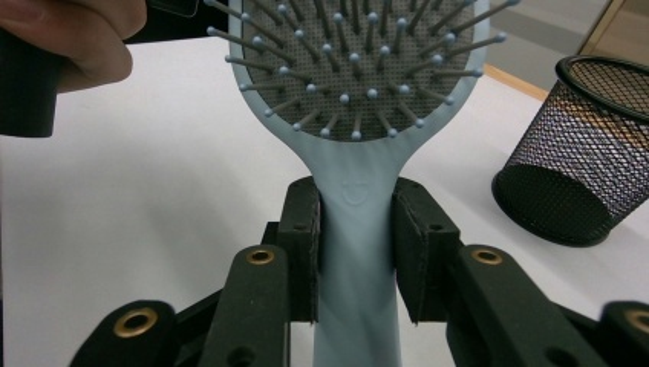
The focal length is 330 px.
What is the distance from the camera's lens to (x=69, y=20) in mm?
103

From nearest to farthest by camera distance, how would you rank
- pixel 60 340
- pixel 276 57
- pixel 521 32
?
pixel 276 57 → pixel 60 340 → pixel 521 32

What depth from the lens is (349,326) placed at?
87mm

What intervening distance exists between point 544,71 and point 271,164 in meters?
1.405

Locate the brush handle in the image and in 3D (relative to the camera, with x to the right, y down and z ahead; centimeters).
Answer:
(355, 230), at (0.9, 1.3, 9.0)

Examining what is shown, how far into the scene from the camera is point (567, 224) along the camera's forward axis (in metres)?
0.219

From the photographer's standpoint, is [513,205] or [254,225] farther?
[513,205]

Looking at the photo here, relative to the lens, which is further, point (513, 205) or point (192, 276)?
point (513, 205)

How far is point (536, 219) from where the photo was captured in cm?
22.8

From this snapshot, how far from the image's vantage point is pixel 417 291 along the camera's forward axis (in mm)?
77

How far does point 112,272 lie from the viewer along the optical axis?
178mm

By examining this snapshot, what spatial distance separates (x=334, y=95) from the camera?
9.0cm

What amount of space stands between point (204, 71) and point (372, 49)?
1.068 feet

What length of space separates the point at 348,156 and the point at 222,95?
0.273m

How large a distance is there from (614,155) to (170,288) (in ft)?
0.821

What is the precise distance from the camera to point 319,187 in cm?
9.4

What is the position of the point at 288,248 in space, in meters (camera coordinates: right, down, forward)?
(-0.008, 0.015, 0.074)

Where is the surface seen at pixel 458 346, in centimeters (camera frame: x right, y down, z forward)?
(2.8, 3.5, 7.0)
